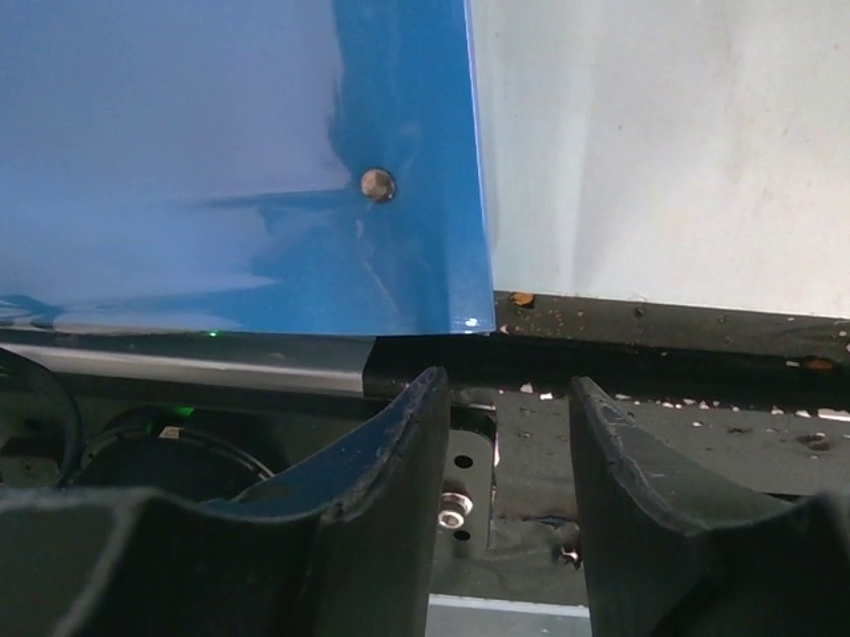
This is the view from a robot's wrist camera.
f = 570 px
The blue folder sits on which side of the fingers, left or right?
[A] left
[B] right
A
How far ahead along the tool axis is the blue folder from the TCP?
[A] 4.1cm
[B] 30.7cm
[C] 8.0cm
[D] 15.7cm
A
